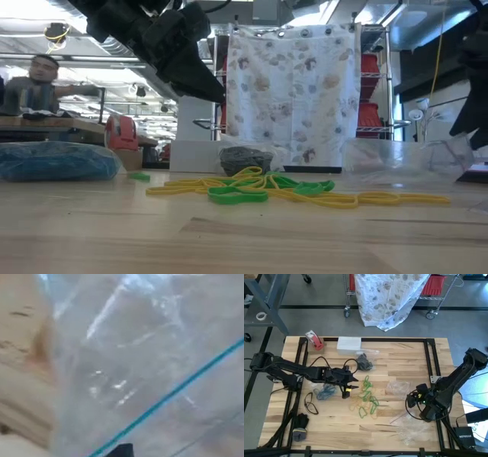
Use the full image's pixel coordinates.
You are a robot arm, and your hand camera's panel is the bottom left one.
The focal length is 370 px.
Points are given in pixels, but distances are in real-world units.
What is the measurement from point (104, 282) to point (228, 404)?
10.7 centimetres

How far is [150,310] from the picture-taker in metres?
0.208

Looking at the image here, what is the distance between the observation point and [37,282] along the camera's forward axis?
0.825ft

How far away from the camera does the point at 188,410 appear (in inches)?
6.97

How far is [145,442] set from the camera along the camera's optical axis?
18.0cm

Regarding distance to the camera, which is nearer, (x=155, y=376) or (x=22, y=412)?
(x=155, y=376)

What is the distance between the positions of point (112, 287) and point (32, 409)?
3.29 inches

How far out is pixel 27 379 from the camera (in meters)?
0.225

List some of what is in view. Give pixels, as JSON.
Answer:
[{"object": "clear zip bag", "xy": [190, 365]}]

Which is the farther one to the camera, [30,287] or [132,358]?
[30,287]

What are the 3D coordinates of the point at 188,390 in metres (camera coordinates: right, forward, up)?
(0.033, 0.181, -0.012)

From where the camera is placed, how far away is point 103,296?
225 millimetres

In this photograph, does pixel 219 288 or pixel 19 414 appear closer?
pixel 219 288

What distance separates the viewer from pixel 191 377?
7.19 inches

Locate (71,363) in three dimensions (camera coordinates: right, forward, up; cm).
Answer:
(-2.7, 21.7, 0.1)

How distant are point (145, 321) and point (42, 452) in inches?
3.52

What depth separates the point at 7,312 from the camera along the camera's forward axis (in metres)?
0.253

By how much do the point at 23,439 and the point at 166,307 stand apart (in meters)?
0.106
